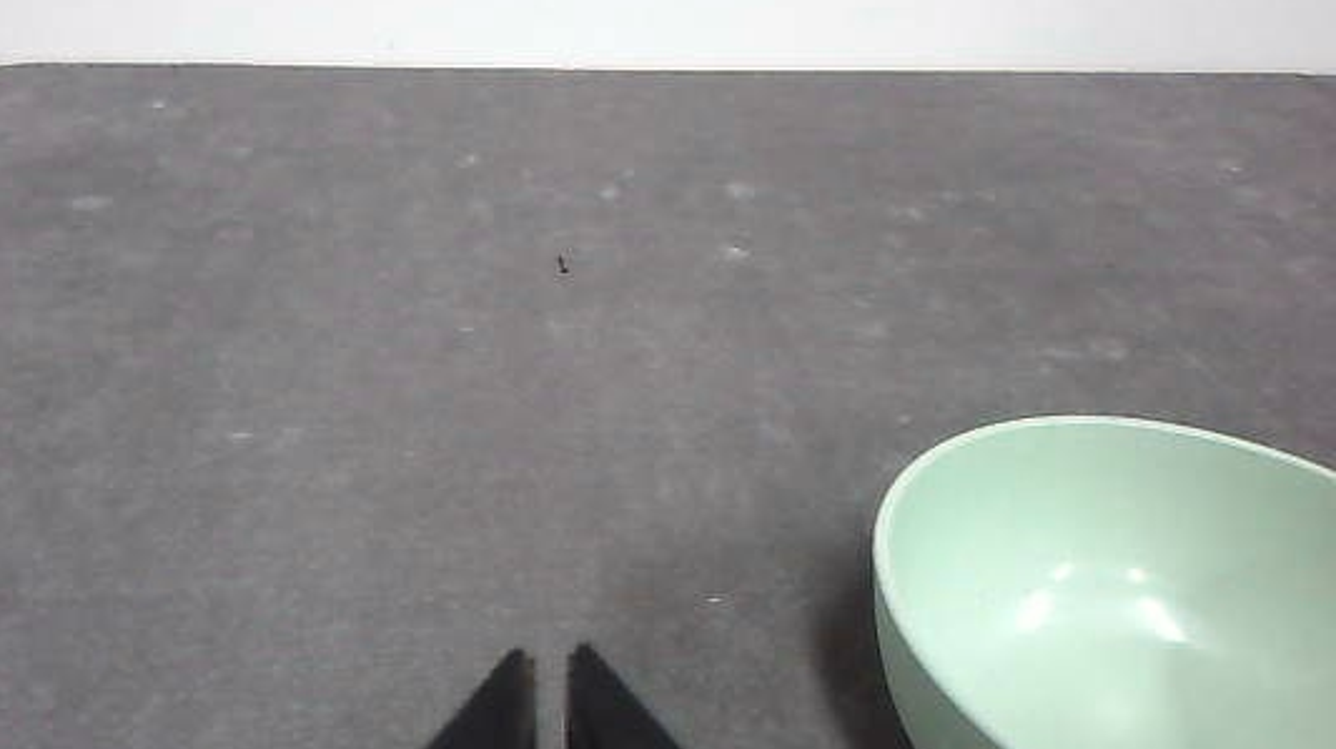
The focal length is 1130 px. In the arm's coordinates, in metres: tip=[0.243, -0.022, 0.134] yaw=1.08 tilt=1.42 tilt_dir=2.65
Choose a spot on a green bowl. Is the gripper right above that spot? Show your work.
Green bowl: at (1124, 672)
Going straight down, the gripper lands: below the picture
Gap right in the picture ≈ 0.142 m
Gap up in the picture ≈ 0.124 m
Picture right, in the arm's axes = (cos(yaw), sin(yaw)) = (cos(1.08), sin(1.08)) = (0.471, 0.882)
Picture up, in the arm's axes = (-sin(yaw), cos(yaw)) = (-0.882, 0.471)
Move = gap right * picture right + gap up * picture up = 0.142 * (0.471, 0.882) + 0.124 * (-0.882, 0.471) = (-0.042, 0.184) m
Target = tip + move = (0.243, -0.022) + (-0.042, 0.184) = (0.201, 0.162) m
Distance to move = sqrt((-0.042)^2 + 0.184^2) = 0.189 m
Lined up (within 0.02 m)? 0.189 >= 0.02, so no
